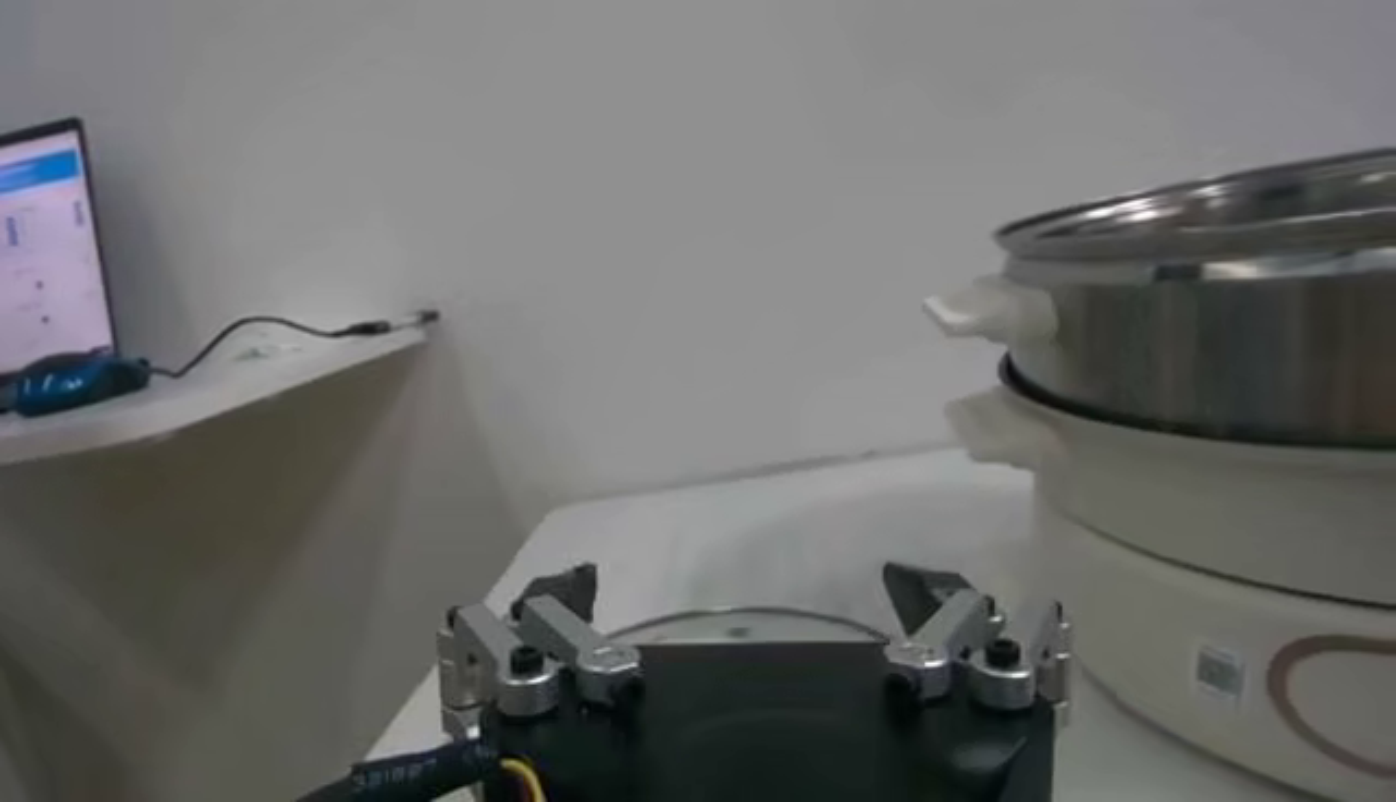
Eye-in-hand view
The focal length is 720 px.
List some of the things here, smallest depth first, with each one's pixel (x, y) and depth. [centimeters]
white electric steamer pot: [1198, 389]; 25.0 cm
blue computer mouse: [62, 382]; 51.2 cm

